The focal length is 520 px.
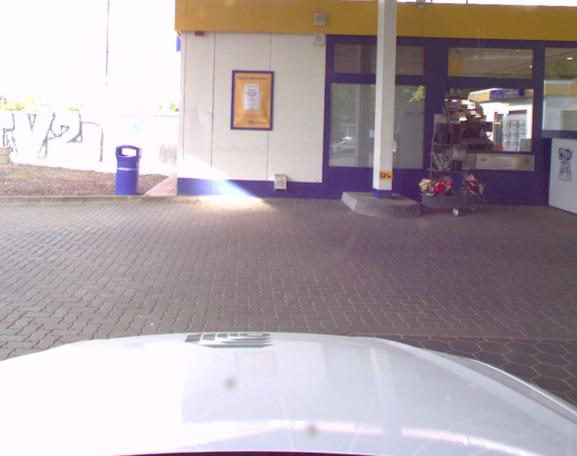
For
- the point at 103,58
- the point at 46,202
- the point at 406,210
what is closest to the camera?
the point at 406,210

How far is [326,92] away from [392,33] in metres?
1.55

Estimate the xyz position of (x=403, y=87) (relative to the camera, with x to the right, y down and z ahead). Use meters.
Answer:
(2.03, -2.50, 9.42)

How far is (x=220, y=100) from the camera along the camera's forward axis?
904 cm

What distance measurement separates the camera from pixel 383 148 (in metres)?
8.54

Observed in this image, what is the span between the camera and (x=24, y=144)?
17005mm

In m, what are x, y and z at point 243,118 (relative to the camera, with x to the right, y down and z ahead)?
(-0.82, -1.93, 9.11)

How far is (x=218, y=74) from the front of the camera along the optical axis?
8.97 m

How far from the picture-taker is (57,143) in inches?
633

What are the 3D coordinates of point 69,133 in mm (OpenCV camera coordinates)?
(-7069, -2931, 15760)

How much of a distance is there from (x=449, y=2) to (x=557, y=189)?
3.67 m

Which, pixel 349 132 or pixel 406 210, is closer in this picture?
pixel 406 210

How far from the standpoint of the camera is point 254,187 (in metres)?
9.39

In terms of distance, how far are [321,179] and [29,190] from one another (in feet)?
18.6

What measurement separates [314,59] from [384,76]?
4.60ft

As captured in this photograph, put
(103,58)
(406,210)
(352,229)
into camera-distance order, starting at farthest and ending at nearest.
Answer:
(103,58) > (406,210) > (352,229)

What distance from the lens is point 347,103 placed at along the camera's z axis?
30.8 ft

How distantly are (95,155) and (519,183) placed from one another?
11349 millimetres

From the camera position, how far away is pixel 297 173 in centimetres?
942

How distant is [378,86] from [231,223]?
3342mm

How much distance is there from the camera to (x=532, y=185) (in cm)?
988
